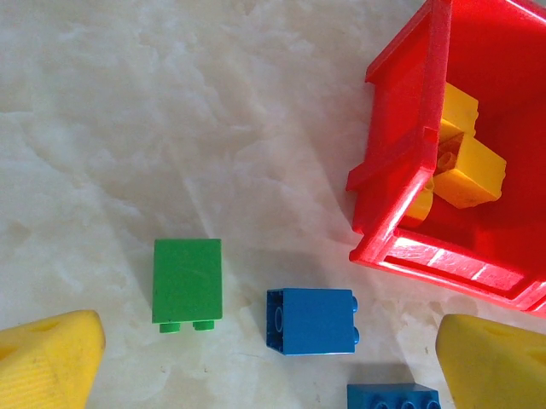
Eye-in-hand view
In a mirrored copy of this image, which would be further left, the blue lego located at x=310, y=319 or the green lego located at x=186, y=263?
the blue lego
Reading the photo right to left like a line of Arabic text, do you come to the green lego located at x=186, y=263 after or before the photo's centre?
after
